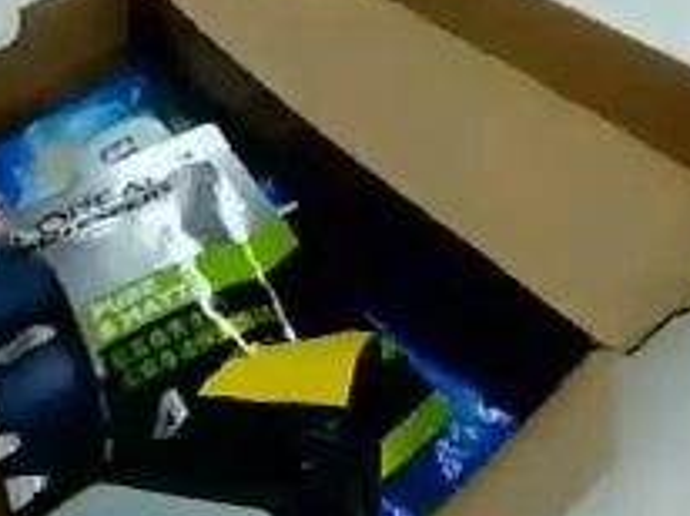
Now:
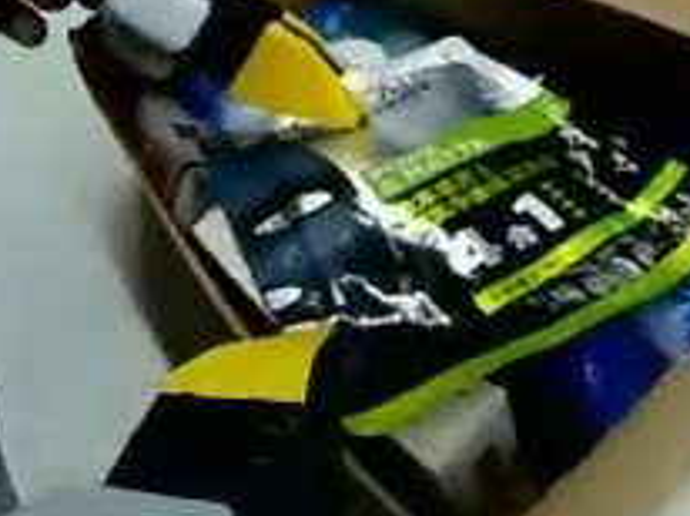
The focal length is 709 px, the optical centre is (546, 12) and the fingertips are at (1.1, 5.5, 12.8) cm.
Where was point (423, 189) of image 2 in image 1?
[137, 338]
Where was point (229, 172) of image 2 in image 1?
out of view
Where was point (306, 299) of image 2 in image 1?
[25, 450]
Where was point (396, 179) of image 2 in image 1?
[114, 322]
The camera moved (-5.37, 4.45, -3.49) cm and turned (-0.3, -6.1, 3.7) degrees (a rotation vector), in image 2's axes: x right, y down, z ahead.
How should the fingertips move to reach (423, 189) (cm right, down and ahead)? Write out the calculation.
In image 1: (137, 338)
Lens distortion: too large to triangulate
Depth ~ 20.6 cm
Right of the camera ~ -3.7 cm
Down from the camera ~ 5.3 cm
From the fingertips = (right, down, depth) - fingertips = (-3.7, 5.3, 20.6) - (1.1, 5.5, 12.8) = (-4.8, -0.2, 7.8) cm
If I closed now, would that point be between the fingertips? no
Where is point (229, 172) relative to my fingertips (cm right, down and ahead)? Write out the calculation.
In image 1: out of view, so can't triangulate
Depth ~ 21.8 cm
Right of the camera ~ -10.7 cm
Down from the camera ~ 5.4 cm
From the fingertips = (right, down, depth) - fingertips = (-10.7, 5.4, 21.8) - (1.1, 5.5, 12.8) = (-11.8, -0.1, 9.0) cm
If I closed now, would that point be between the fingertips? no
